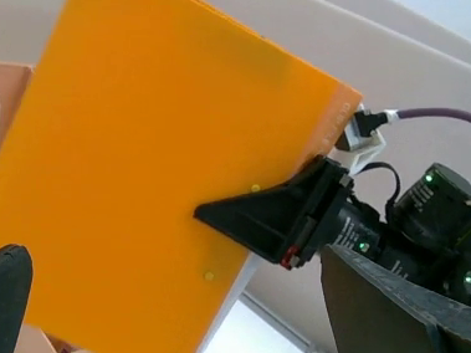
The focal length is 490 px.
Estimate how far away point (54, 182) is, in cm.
40.6
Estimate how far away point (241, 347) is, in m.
0.79
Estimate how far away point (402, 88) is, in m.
0.74
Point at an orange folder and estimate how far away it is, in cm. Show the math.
Pixel: (160, 110)
Opposite edges: (47, 331), (229, 18)
Span in the image = sqrt((229 - 47)^2 + (331 - 18)^2) = 362 px
Actual span: about 30.9 cm
Distance from the camera = focal length * actual span / span in the image = 490 * 30.9 / 362 = 41.8 cm
